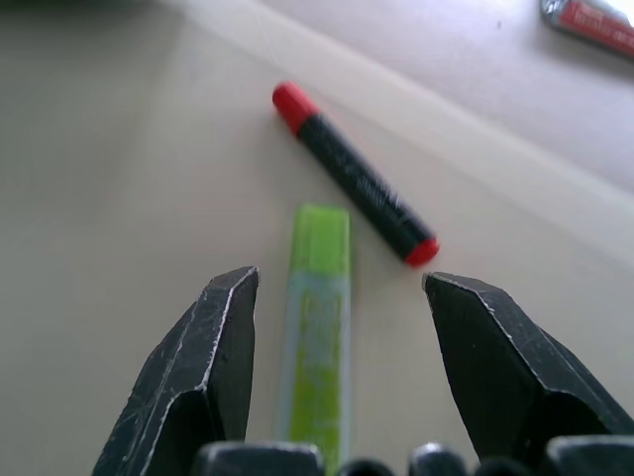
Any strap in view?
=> No
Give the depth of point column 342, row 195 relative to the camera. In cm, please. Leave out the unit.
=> 18.6
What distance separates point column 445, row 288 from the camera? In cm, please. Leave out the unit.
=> 9.1
